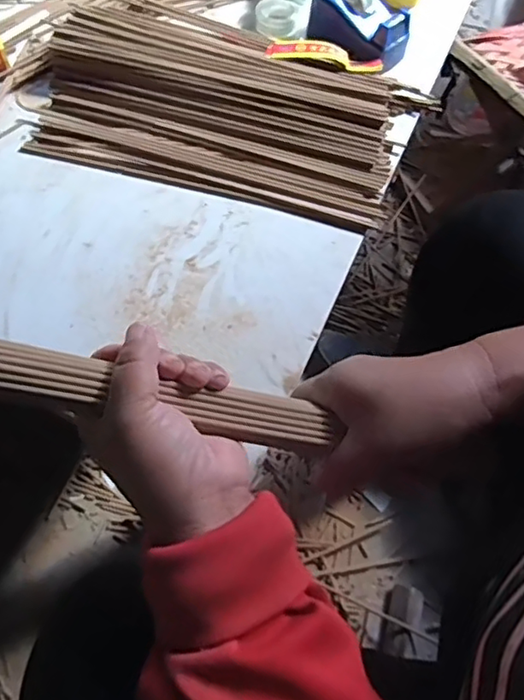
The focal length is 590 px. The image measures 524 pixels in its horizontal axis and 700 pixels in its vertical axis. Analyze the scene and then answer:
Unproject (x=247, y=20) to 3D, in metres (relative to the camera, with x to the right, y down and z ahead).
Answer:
(-0.016, -0.360, 0.597)

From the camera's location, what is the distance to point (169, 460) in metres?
0.29

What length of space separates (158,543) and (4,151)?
380mm

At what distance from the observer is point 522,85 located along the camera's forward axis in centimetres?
74.7

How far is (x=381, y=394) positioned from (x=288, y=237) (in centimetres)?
20.0

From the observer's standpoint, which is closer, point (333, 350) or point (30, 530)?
point (30, 530)

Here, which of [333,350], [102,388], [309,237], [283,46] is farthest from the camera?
[333,350]

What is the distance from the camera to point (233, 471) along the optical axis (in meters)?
0.31

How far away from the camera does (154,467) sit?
289mm

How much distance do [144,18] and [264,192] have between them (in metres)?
0.24

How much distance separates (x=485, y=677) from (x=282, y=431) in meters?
0.13

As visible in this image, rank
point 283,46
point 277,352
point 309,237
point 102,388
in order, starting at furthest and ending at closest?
point 283,46 > point 309,237 > point 277,352 > point 102,388

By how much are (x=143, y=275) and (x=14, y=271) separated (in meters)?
0.10

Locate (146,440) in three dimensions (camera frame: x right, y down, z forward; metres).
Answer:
(-0.056, 0.042, 0.290)

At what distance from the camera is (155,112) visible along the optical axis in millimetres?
510

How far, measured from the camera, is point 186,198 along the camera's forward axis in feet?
1.58

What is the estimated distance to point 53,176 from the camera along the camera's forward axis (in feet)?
1.60

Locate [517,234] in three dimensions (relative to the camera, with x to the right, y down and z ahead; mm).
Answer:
(214, -99, 497)

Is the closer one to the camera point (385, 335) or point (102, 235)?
point (102, 235)

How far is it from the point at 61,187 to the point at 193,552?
33.8cm

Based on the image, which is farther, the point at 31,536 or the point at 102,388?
the point at 31,536

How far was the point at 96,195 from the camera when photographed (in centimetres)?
48.1

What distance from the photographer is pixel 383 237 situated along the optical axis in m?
1.00
